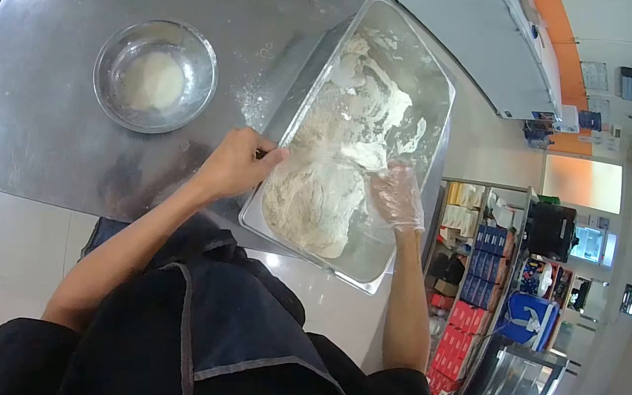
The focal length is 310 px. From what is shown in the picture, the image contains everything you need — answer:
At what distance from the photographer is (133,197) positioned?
0.43m

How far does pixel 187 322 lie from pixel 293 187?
37.4 centimetres

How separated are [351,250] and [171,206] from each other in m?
0.42

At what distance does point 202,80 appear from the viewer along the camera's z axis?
1.458 ft

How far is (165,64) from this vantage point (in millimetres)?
422

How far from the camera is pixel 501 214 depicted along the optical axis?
201.8 centimetres

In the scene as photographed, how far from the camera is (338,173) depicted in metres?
0.66

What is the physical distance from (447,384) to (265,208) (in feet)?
6.65

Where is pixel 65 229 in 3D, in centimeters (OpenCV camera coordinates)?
(-96.0, 10.5, 87.8)

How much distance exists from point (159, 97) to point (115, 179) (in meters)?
0.15

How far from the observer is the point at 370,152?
18.05 inches

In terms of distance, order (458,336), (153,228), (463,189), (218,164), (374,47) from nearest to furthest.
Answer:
(153,228), (218,164), (374,47), (458,336), (463,189)

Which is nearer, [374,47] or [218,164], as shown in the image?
[218,164]

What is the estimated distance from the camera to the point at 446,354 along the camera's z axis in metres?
1.79

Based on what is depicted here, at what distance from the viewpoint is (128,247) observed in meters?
0.28

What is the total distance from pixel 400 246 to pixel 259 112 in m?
0.34

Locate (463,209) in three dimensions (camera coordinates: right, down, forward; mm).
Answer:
(1128, 69, 2118)

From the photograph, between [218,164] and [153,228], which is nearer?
[153,228]

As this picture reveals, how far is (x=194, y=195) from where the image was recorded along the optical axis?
12.76 inches

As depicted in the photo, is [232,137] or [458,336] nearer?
[232,137]

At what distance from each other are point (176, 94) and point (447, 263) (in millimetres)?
2381

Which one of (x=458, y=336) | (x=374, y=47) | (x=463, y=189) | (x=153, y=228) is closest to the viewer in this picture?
(x=153, y=228)

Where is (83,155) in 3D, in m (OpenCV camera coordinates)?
(-0.349, -0.073, 0.361)
